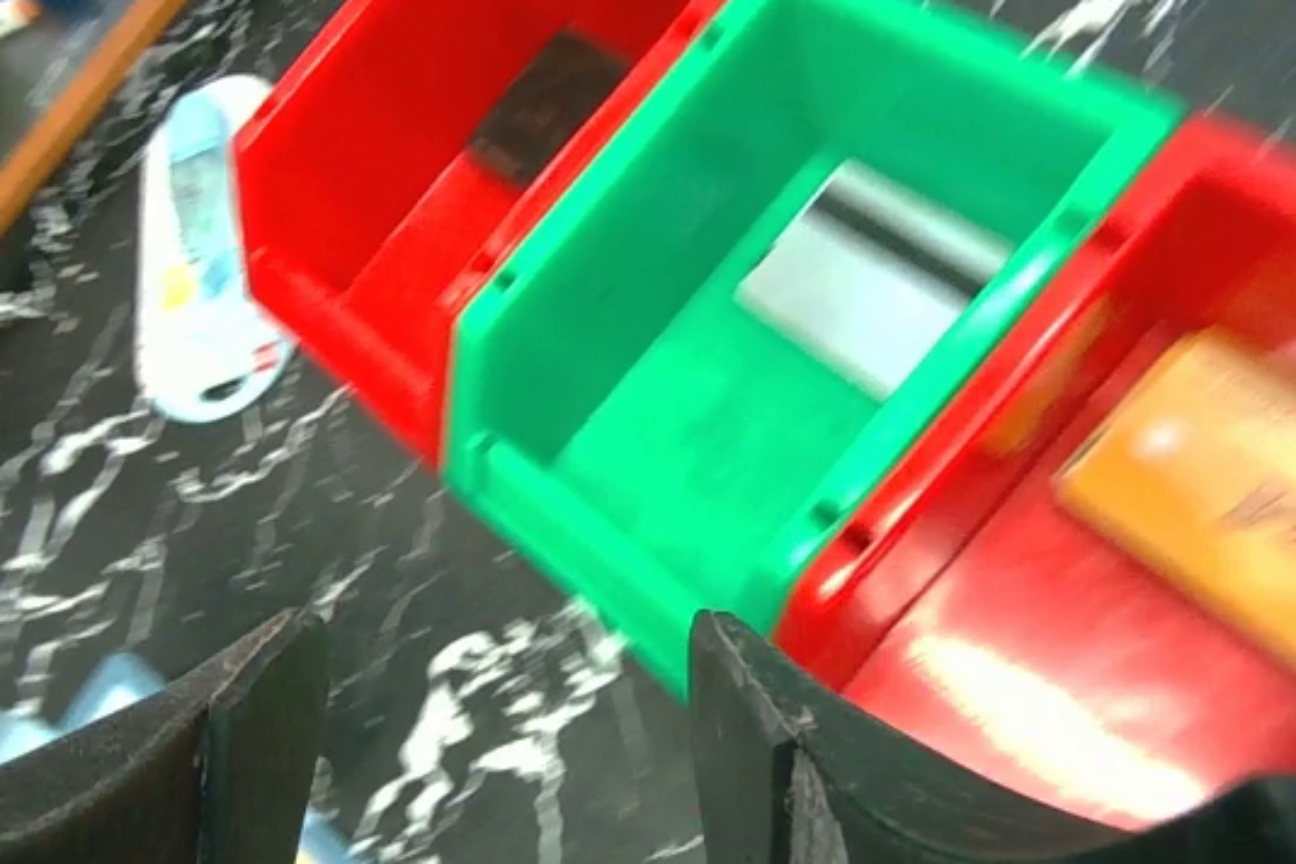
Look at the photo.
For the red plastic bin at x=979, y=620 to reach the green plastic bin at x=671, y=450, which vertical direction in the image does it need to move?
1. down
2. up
2.
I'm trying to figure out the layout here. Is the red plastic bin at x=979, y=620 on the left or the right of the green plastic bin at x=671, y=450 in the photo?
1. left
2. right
2.
